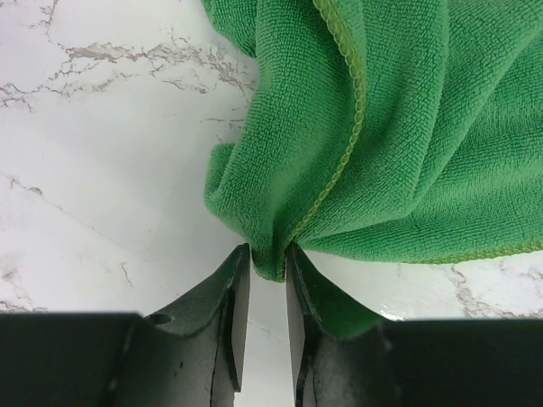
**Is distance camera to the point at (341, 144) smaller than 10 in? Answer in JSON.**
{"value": true}

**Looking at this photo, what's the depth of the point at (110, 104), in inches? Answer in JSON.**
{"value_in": 6.7}

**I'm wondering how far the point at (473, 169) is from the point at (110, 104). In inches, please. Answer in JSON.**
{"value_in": 6.4}

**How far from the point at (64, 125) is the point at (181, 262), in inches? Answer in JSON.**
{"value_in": 3.6}

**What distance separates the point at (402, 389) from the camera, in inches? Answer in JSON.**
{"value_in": 1.4}

